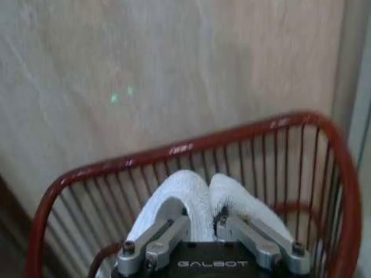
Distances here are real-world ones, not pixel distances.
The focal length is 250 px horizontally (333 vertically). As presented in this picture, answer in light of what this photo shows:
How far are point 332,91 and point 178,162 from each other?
20.5 centimetres

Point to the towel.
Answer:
(185,186)

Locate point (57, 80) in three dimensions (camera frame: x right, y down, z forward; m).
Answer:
(-0.142, -0.049, 0.282)

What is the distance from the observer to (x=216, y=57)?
27.9cm

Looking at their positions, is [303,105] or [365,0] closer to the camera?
[365,0]

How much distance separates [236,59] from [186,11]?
0.069 meters

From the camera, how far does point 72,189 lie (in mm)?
357

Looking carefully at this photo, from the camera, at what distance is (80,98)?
0.294 m

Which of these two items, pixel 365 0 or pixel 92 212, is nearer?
pixel 365 0

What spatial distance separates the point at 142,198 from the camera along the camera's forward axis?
366 mm

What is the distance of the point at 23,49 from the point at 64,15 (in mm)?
55

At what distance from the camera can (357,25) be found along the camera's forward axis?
25.2 cm

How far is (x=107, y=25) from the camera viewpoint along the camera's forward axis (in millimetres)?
257

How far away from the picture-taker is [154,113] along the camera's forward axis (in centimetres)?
30.9

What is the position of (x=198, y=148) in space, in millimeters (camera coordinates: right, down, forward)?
(17, 9, 326)

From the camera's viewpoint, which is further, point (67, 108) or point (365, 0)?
point (67, 108)

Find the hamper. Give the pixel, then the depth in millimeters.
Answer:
[196, 143], 325 millimeters

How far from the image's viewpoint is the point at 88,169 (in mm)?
340

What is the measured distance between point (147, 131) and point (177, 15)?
115 millimetres
